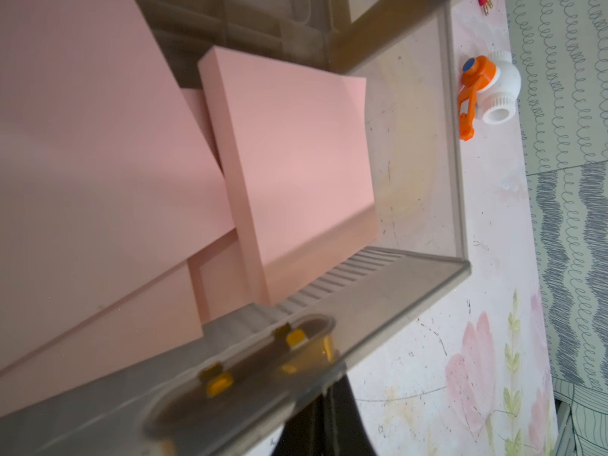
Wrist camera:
Straight-line distance, the surface at (95, 303) to the surface at (55, 347): 1.8 cm.
In the real scene, the surface at (278, 163) and the surface at (108, 268) are separated by 6.4 cm, point to point.
The distance between the camera and the surface at (395, 388) comes out to 17.8 cm.
Relative to the camera, the surface at (448, 368) sits at a depth of 21.8 cm.
The camera is separated from the surface at (278, 163) by 10.1 cm.
